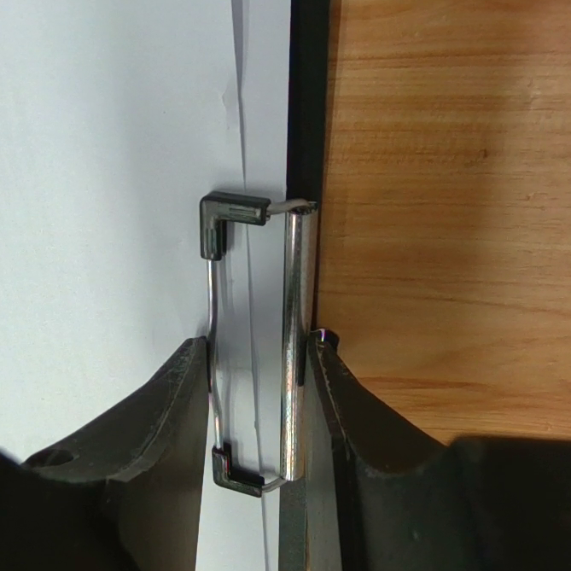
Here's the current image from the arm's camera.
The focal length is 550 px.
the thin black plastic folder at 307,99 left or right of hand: right
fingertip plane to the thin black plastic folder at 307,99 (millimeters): 26
